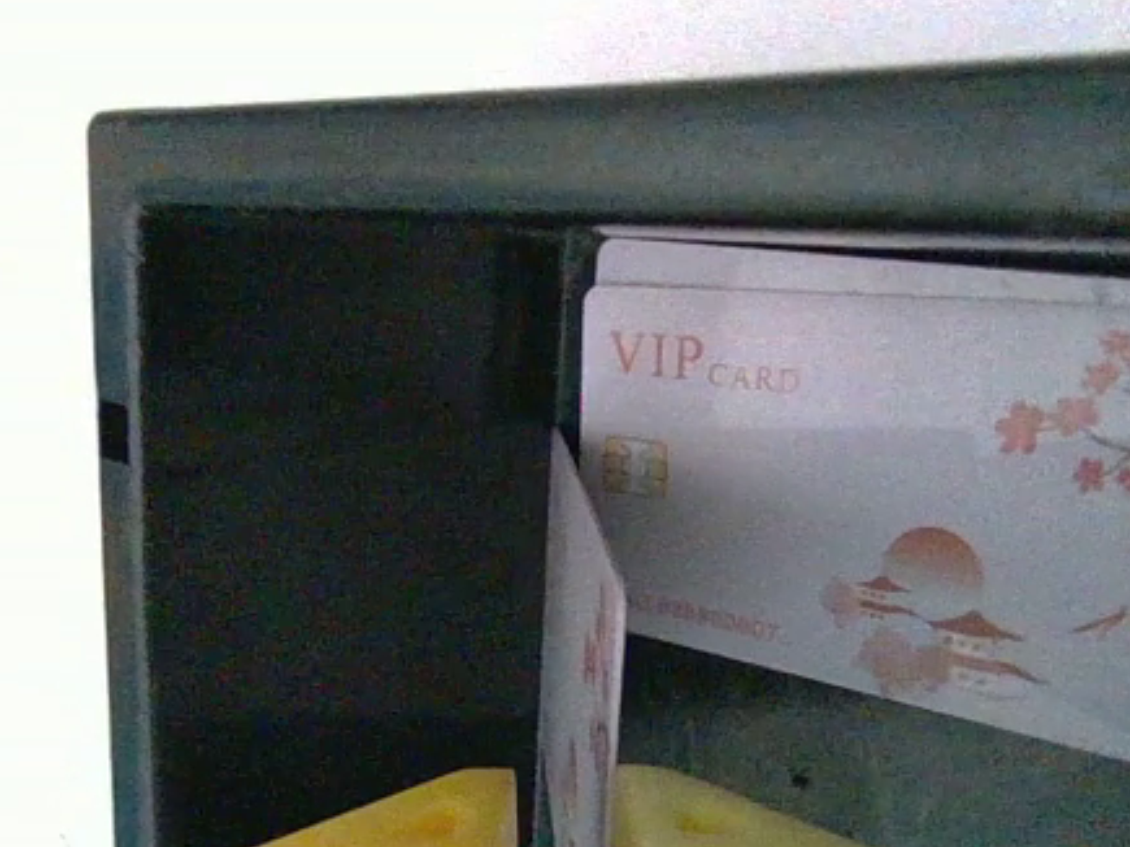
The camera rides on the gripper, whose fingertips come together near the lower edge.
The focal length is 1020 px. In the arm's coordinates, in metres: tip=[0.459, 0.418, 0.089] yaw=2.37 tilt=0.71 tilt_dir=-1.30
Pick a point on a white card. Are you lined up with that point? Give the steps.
White card: pixel (936, 505)
Spot straight below the gripper: (829, 647)
Offset right in the picture: about 0.014 m
Offset up in the picture: about 0.022 m
Picture right, in the arm's axes = (cos(yaw), sin(yaw)) = (cos(2.37), sin(2.37)) = (-0.717, 0.697)
Picture up, in the arm's axes = (-sin(yaw), cos(yaw)) = (-0.697, -0.717)
Move = offset right * picture right + offset up * picture up = 0.014 * (-0.717, 0.697) + 0.022 * (-0.697, -0.717) = (-0.025, -0.006) m
New position = tip + move = (0.459, 0.418) + (-0.025, -0.006) = (0.434, 0.412) m
Distance to move = sqrt((-0.025)^2 + (-0.006)^2) = 0.026 m
Lined up (within 0.02 m)? 0.026 >= 0.02, so no
